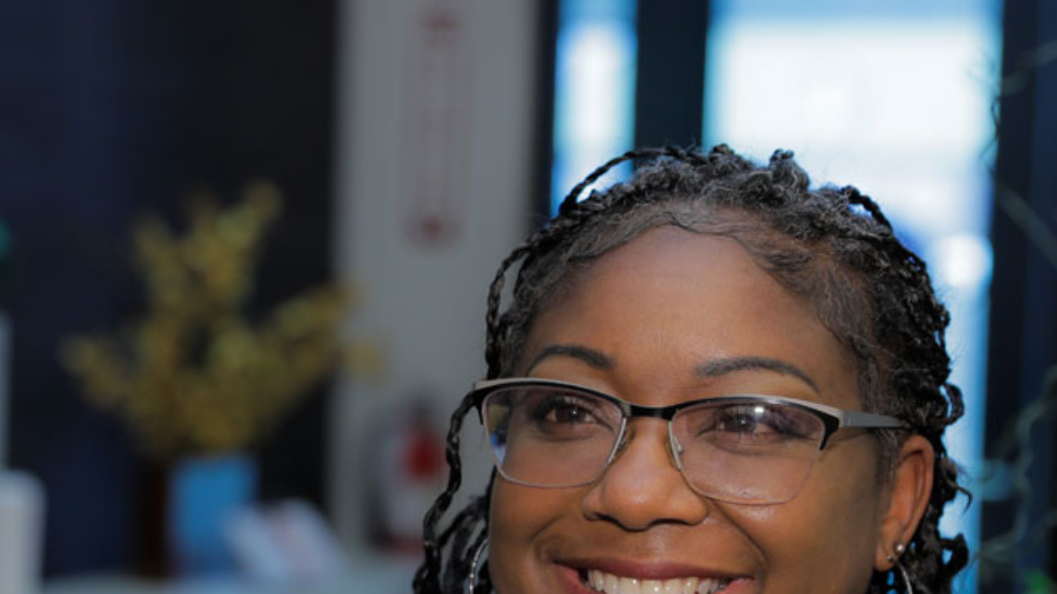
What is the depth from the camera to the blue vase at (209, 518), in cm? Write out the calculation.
Opposite edges: (212, 456), (212, 574)
Actual span across the line of sight: about 25.8 cm
Span in the image = 574 - 456 = 118 px
Focal length: about 2260 px
Distance from the camera = focal length * actual span / span in the image = 2260 * 25.8 / 118 = 494.1 cm
